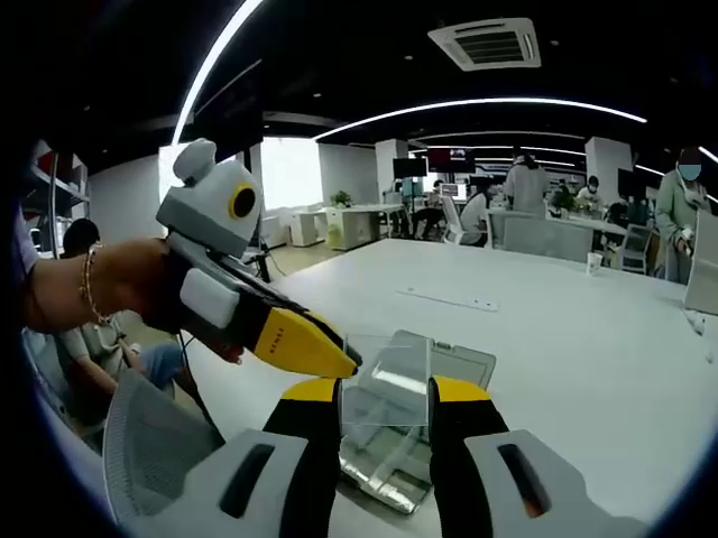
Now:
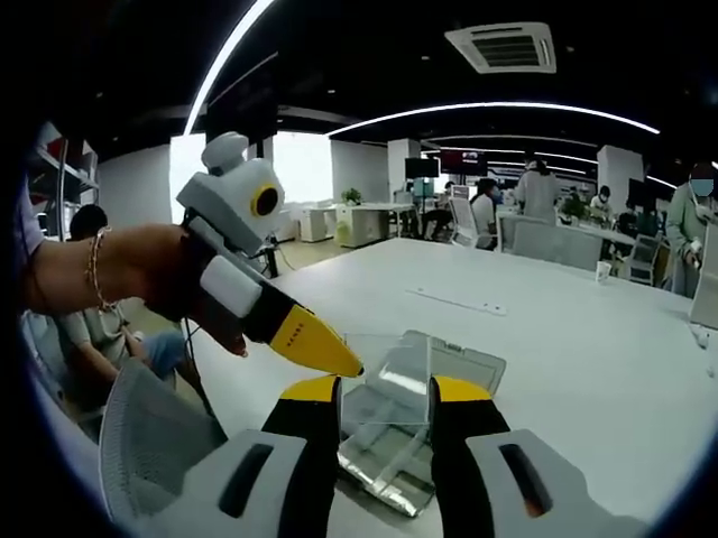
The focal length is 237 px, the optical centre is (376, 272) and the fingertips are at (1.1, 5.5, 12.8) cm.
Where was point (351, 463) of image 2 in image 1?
[348, 463]
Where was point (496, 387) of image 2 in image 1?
[487, 383]
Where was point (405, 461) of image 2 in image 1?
[400, 459]
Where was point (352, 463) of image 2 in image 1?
[349, 463]
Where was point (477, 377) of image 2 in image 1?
[468, 374]
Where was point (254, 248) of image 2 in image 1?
[240, 252]
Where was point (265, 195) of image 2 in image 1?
[241, 196]
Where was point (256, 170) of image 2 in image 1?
[227, 173]
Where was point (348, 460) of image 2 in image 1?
[344, 460]
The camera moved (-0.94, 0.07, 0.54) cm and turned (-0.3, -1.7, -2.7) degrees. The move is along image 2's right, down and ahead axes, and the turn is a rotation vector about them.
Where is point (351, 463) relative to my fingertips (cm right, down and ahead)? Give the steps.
In image 1: (348, 463)
Lens distortion: too large to triangulate
Depth ≈ 21.0 cm
Right of the camera ≈ -3.0 cm
Down from the camera ≈ 22.4 cm
From the fingertips = (right, down, depth) - fingertips = (-3.0, 22.4, 21.0) - (1.1, 5.5, 12.8) = (-4.1, 16.9, 8.2) cm
Between the fingers? no
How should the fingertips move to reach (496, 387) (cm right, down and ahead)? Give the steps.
In image 1: (487, 383)
Lens distortion: too large to triangulate
Depth ≈ 25.0 cm
Right of the camera ≈ 15.3 cm
Down from the camera ≈ 14.7 cm
From the fingertips = (right, down, depth) - fingertips = (15.3, 14.7, 25.0) - (1.1, 5.5, 12.8) = (14.2, 9.2, 12.2) cm
Between the fingers? no
